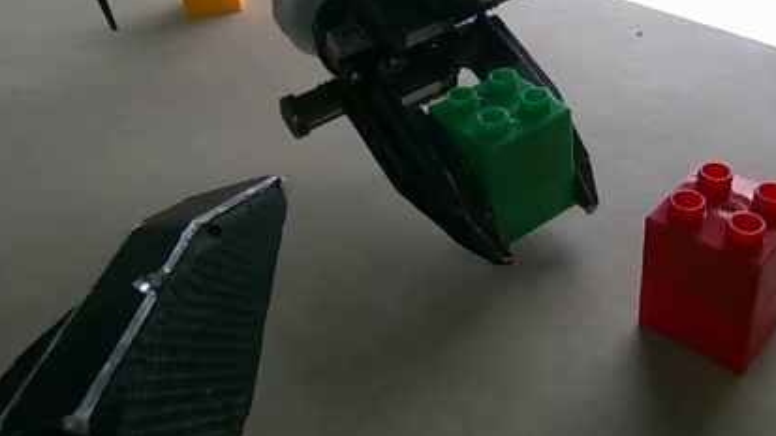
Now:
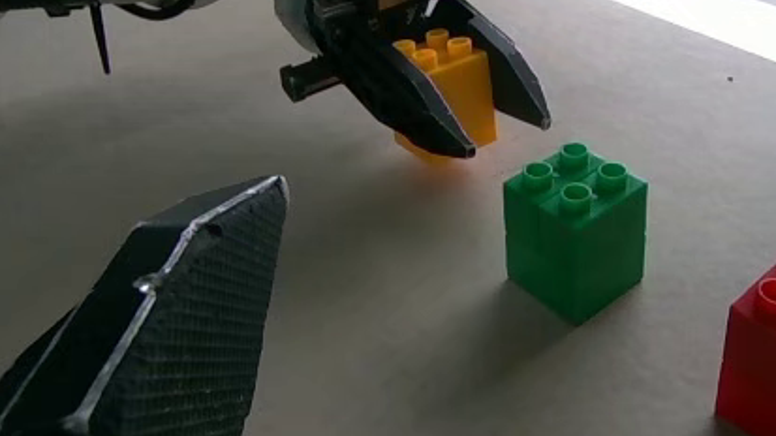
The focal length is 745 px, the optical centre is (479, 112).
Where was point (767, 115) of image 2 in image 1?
[673, 63]
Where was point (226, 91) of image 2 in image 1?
[137, 71]
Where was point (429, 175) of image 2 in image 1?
moved
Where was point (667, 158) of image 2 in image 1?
[583, 107]
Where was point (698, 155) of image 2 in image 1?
[611, 101]
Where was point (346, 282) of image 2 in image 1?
hidden
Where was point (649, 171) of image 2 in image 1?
hidden
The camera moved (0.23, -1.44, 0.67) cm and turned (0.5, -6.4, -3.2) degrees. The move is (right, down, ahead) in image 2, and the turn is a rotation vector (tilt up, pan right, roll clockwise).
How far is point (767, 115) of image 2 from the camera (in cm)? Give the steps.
Same point in image 1: (673, 63)
Lens distortion: small
Without the rotation = (673, 63) rotated by (-0.5, 6.4, 3.2) degrees = (767, 82)
Disparity in y = 82 - 115 = -33 px
Pixels from centre = 82 - 112 = -30 px
Depth = (focal length * move down - pixels from centre * move ahead) / disparity = (745 * (-1.44) - (-30) * 0.67) / (-33) = (-1072.8 - (-20.1)) / (-33) = -1052.7 / (-33) = 31.9 cm
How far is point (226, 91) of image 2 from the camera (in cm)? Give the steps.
Same point in image 1: (137, 71)
Lens distortion: small
Without the rotation = (137, 71) rotated by (-0.5, 6.4, 3.2) degrees = (236, 63)
Disparity in y = 63 - 91 = -28 px
Pixels from centre = 63 - 112 = -49 px
Depth = (focal length * move down - pixels from centre * move ahead) / disparity = (745 * (-1.44) - (-49) * 0.67) / (-28) = (-1072.8 - (-32.83)) / (-28) = -1039.97 / (-28) = 37.1 cm
